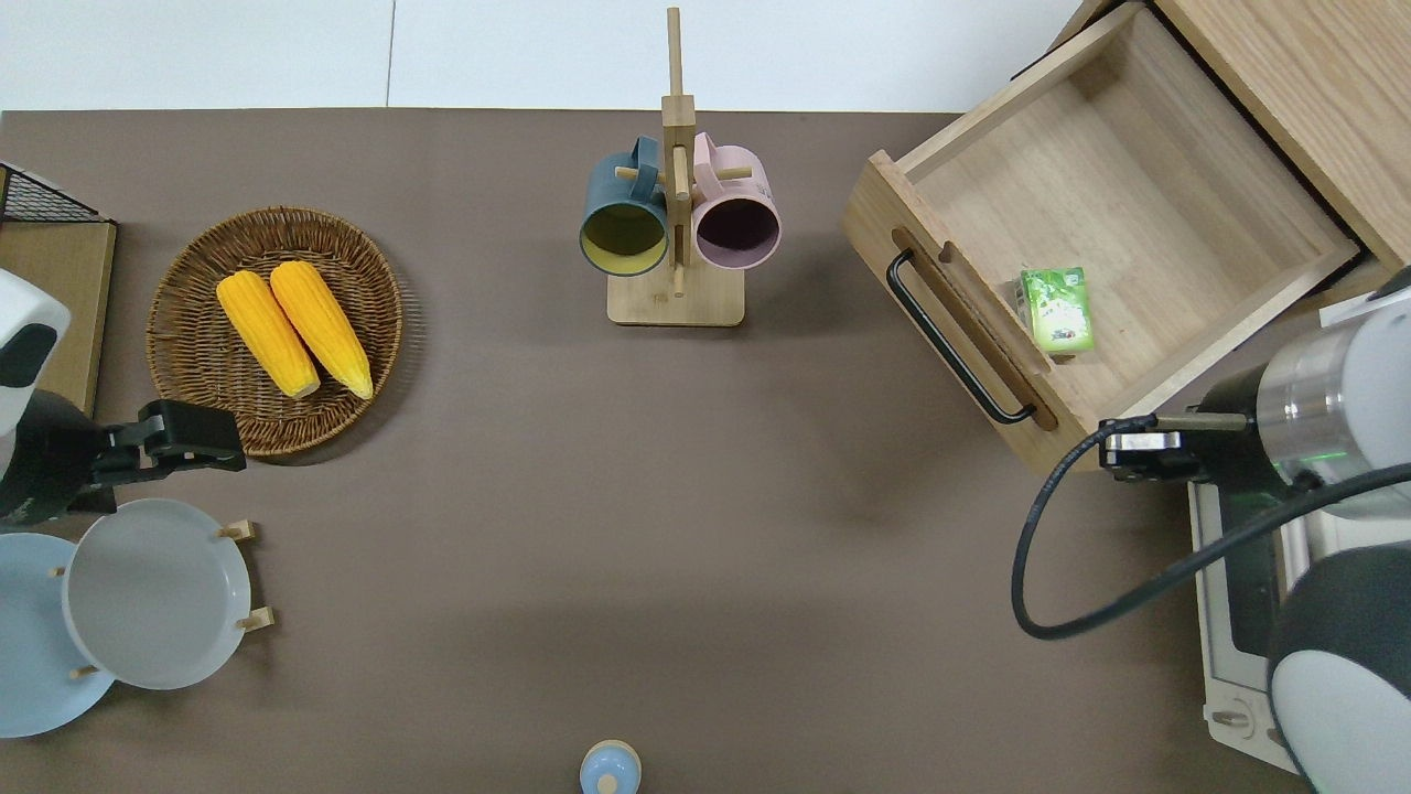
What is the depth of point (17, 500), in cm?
37.1
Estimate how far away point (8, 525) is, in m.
0.387
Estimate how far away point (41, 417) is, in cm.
37.9
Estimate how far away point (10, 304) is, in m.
0.342
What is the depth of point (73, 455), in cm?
39.4
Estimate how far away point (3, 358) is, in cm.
33.7
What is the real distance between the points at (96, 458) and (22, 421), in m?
0.047
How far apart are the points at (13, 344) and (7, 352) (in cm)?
0.4
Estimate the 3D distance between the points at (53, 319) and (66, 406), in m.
0.075
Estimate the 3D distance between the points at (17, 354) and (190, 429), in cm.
10.5
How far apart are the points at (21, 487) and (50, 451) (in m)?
0.020
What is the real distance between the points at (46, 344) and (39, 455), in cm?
6.0
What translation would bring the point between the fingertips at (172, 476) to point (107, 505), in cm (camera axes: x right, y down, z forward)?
-3.8, 1.8, -0.8
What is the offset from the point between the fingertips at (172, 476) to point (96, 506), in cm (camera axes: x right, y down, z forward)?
-3.8, 1.8, -1.7
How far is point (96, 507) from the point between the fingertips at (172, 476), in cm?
4.6
